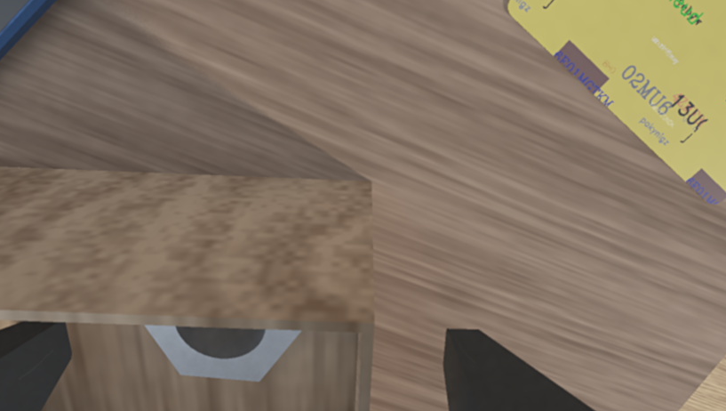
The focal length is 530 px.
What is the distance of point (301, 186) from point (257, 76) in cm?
3.1

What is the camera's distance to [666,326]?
0.171 meters

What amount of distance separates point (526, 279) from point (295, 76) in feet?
0.302

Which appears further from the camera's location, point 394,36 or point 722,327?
point 722,327

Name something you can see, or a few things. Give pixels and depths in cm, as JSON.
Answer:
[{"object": "card", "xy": [656, 70], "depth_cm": 13.8}, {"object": "bin", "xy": [187, 279], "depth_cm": 10.0}]

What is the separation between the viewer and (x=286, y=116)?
14.4 centimetres

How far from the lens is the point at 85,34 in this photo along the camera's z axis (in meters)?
0.136

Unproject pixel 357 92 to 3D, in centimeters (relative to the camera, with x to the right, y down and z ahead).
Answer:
(-0.1, -3.0, 14.2)

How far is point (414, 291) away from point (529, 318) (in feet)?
0.126

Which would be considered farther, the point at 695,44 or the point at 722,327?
the point at 722,327

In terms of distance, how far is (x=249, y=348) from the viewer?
149mm

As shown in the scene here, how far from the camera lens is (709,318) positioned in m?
0.169

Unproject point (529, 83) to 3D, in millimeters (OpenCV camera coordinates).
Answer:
(44, -32, 140)

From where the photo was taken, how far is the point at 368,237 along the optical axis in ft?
0.390

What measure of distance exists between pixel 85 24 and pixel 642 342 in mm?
189

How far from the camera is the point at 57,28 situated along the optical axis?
0.136 meters

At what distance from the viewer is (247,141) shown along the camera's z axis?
147 mm

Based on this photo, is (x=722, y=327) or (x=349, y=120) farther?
(x=722, y=327)
